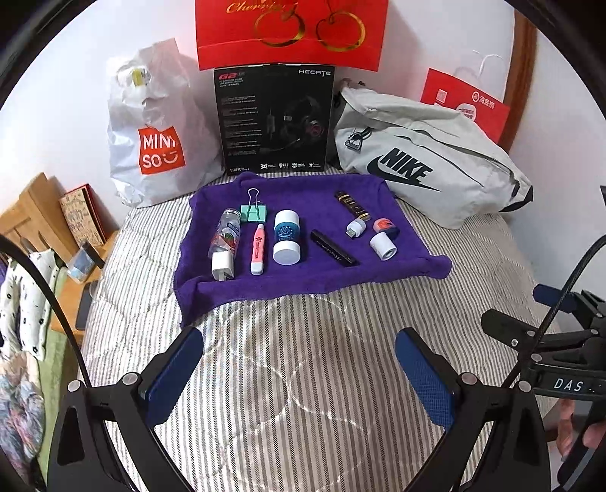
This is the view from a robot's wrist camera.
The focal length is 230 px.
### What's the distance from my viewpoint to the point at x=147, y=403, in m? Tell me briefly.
The depth of the point at x=147, y=403 is 0.056 m.

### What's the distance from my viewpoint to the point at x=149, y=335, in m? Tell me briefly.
The depth of the point at x=149, y=335 is 0.251 m.

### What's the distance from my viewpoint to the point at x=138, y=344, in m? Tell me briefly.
The depth of the point at x=138, y=344 is 0.242 m.

